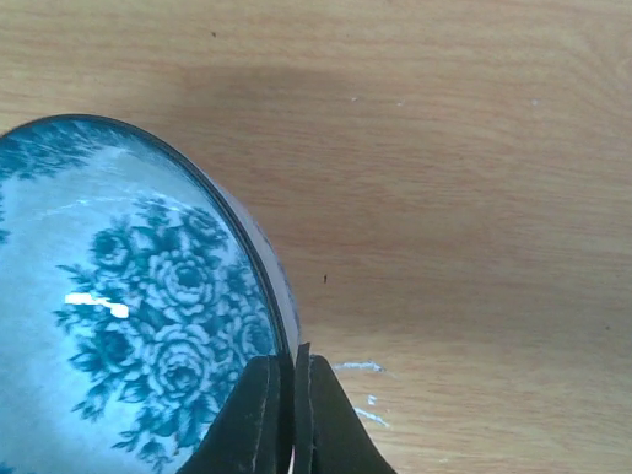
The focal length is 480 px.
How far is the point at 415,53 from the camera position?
0.204 metres

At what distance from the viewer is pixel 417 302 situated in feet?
0.661

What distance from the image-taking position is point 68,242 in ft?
0.473

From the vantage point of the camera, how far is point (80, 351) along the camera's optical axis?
15.5cm

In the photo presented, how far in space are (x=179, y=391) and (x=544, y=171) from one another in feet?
0.551

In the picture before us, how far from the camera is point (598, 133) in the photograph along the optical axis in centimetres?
21.0

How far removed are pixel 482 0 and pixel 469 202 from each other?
0.088 metres

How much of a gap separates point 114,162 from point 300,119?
9.1 centimetres

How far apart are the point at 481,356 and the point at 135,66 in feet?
0.610

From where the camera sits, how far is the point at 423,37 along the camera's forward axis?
0.204m

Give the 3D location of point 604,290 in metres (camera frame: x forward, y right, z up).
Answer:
(0.209, 0.120, -0.022)

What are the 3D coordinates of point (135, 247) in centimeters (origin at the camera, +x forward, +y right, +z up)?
(14.8, -5.6, -0.3)

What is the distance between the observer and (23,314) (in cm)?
14.7

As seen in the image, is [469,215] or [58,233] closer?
[58,233]

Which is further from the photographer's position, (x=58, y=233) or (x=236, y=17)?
(x=236, y=17)

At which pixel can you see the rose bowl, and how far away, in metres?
(79,327), 0.155 metres

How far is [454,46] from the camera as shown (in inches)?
8.08
